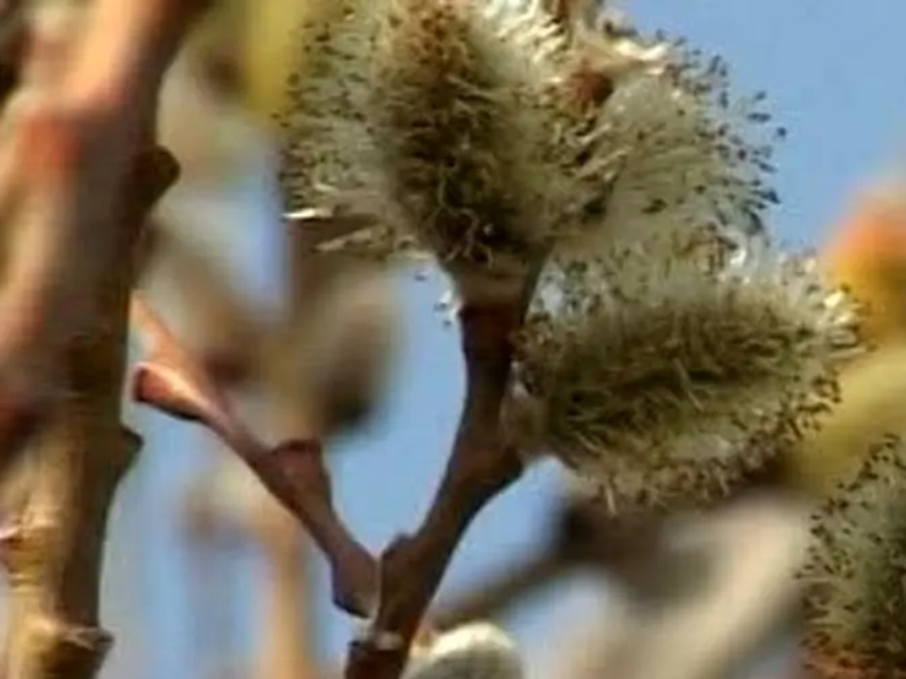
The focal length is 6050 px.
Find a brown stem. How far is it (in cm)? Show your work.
Location: (265, 461)
Edges: (131, 306), (375, 591)
Span in pixels = sqrt((375 - 131)^2 + (591 - 306)^2) = 375 px
Physical span: about 2.9 cm
Depth = focal length * physical span / span in pixels = 6050 * 2.9 / 375 = 46.8 cm
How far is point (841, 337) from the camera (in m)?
0.466
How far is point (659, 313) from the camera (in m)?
0.461
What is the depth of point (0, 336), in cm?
39.4
